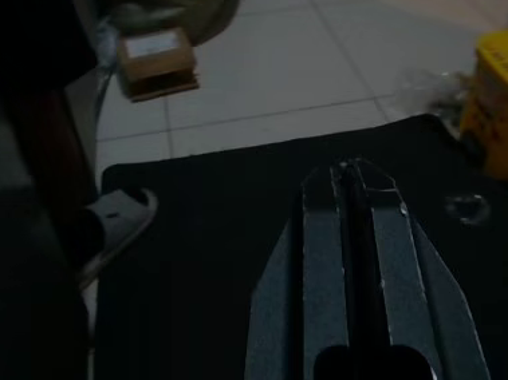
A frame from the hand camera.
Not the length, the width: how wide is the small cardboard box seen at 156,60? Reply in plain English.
0.20 m wide.
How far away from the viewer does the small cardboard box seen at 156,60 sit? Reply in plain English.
Close to 1.50 m.
